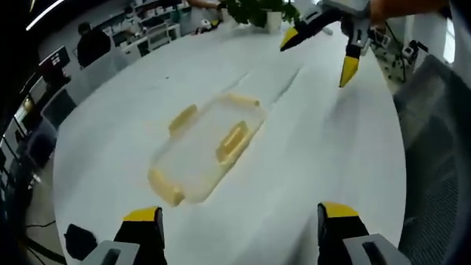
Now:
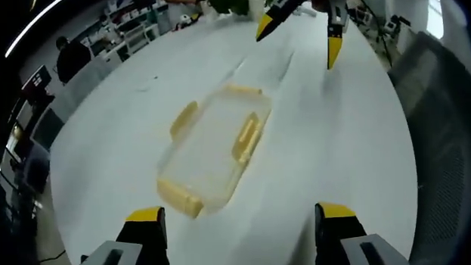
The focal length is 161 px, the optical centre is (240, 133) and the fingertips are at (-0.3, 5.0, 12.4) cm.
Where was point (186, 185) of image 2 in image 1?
[173, 178]
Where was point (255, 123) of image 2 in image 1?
[243, 131]
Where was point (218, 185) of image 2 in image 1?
[202, 181]
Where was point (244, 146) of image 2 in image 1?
[229, 151]
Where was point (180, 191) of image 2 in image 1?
[165, 181]
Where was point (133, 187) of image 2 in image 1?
[128, 173]
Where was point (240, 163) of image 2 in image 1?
[222, 165]
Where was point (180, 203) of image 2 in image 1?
[164, 192]
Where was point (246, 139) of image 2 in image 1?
[232, 145]
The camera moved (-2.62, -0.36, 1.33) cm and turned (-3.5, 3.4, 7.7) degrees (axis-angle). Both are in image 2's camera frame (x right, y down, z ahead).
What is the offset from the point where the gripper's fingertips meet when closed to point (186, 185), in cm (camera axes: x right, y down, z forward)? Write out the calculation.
In image 1: (173, 178)
Lens distortion: too large to triangulate
Estimated depth ≈ 17.5 cm
Right of the camera ≈ -6.3 cm
Down from the camera ≈ 6.2 cm
From the fingertips = (right, down, depth) - fingertips = (-6.3, 6.2, 17.5) - (-0.3, 5.0, 12.4) = (-6.0, 1.2, 5.1) cm
Between the fingers? no
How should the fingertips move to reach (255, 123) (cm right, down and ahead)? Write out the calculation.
In image 1: (243, 131)
Lens distortion: small
Corrected for the turn = (243, 131) rotated by (3.5, -3.4, -7.7) degrees = (233, 121)
Disparity in x = 233 - 255 = -22 px
Pixels from centre = 233 - 240 = -7 px
Depth = (focal length * move right - pixels from centre * move ahead) / disparity = (161 * (-2.62) - (-7) * 1.33) / (-22) = (-421.82 - (-9.31)) / (-22) = -412.51 / (-22) = 18.8 cm
Right of the camera = (x - centre x) * depth / focal length = (255 - 240) * 18.8 / 161 = 1.8 cm
Down from the camera = (y - centre y) * depth / focal length = (123 - 133) * 18.8 / 161 = -1.2 cm
From the fingertips = (right, down, depth) - fingertips = (1.8, -1.2, 18.8) - (-0.3, 5.0, 12.4) = (2.1, -6.2, 6.4) cm
Between the fingers? no
